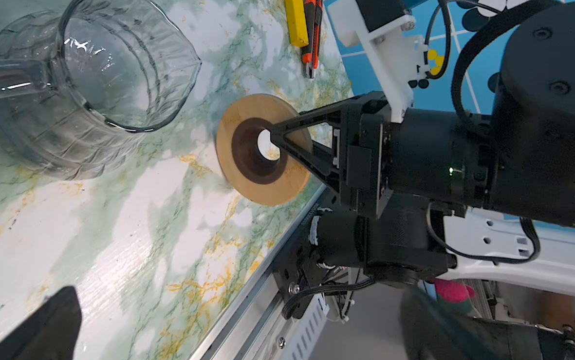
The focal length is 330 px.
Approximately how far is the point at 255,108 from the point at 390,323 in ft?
1.570

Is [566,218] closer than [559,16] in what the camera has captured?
No

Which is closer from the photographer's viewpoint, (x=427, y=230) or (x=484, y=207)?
(x=484, y=207)

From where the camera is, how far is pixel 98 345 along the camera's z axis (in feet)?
0.758

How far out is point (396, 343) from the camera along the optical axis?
2.089 ft

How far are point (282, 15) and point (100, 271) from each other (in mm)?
385

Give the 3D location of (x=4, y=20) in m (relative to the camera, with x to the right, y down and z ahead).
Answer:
(-0.188, -0.097, 0.177)

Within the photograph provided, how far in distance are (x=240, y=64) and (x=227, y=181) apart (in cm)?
13.2

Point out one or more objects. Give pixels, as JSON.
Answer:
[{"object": "glass pitcher", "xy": [93, 82]}]

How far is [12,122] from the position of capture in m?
0.158

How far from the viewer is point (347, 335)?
509 millimetres

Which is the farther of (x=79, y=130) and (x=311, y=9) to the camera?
(x=311, y=9)

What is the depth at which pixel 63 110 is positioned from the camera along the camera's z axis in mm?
148

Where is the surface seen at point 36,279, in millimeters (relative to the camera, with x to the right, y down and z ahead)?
(-158, 58, 198)

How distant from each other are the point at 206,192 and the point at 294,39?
10.36 inches

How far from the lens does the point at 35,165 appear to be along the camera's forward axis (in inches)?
7.08

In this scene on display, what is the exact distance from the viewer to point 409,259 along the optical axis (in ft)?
1.179

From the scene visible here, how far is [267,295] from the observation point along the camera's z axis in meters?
0.381
